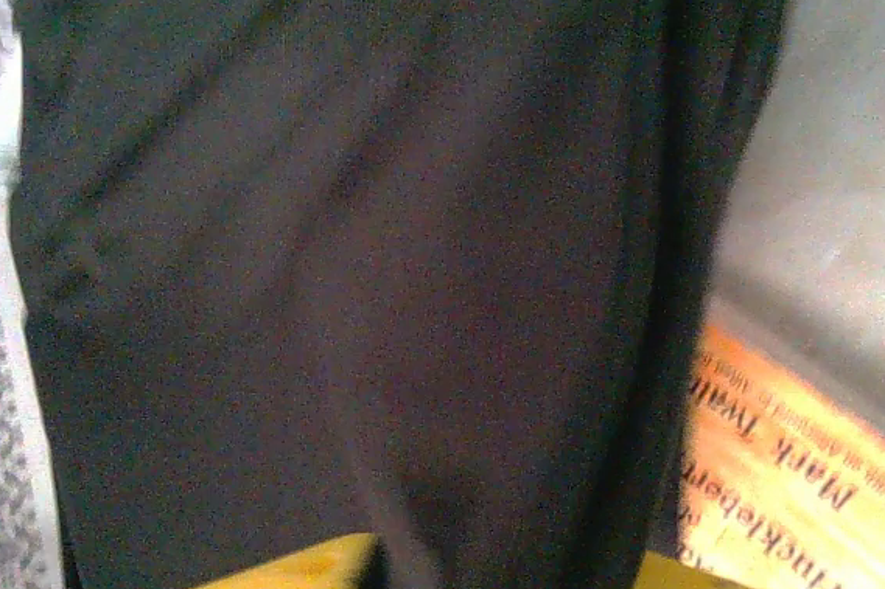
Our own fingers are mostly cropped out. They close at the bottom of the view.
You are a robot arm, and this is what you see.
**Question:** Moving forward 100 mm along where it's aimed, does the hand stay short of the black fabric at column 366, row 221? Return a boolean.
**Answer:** true

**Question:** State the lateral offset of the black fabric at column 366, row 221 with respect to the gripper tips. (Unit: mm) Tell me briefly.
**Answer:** Approximately 37 mm to the left.

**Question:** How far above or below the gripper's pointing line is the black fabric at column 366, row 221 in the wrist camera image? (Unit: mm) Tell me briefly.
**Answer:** You need 12 mm up.

